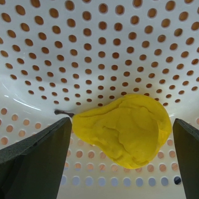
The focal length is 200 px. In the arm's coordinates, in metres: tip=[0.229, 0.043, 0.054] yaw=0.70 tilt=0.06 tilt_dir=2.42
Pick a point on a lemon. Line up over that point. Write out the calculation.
Lemon: pixel (122, 131)
Where the gripper would land: (122, 113)
Gap right in the picture ≈ 0.000 m
Gap up in the picture ≈ -0.008 m
Picture right, in the arm's axes = (cos(yaw), sin(yaw)) = (cos(0.70), sin(0.70)) = (0.765, 0.644)
Picture up, in the arm's axes = (-sin(yaw), cos(yaw)) = (-0.644, 0.765)
Move = gap right × picture right + gap up × picture up = 0.000 × (0.765, 0.644) + (-0.008) × (-0.644, 0.765) = (0.005, -0.006) m
New position = tip + move = (0.229, 0.043) + (0.005, -0.006) = (0.234, 0.037) m
Distance to move = √(0.005² + (-0.006)²) = 0.008 m
Lined up before the move (within 0.02 m)? 0.008 < 0.02, so yes
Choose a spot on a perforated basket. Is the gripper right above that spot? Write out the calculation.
Perforated basket: pixel (108, 40)
Where the gripper would land: (122, 113)
Gap right in the picture ≈ -0.012 m
Gap up in the picture ≈ 0.042 m
Picture right, in the arm's axes = (cos(yaw), sin(yaw)) = (cos(0.70), sin(0.70)) = (0.765, 0.644)
Picture up, in the arm's axes = (-sin(yaw), cos(yaw)) = (-0.644, 0.765)
Move = gap right × picture right + gap up × picture up = -0.012 × (0.765, 0.644) + 0.042 × (-0.644, 0.765) = (-0.036, 0.024) m
New position = tip + move = (0.229, 0.043) + (-0.036, 0.024) = (0.193, 0.067) m
Distance to move = √((-0.036)² + 0.024²) = 0.043 m
Lined up (within 0.02 m)? 0.043 ≥ 0.02, so no
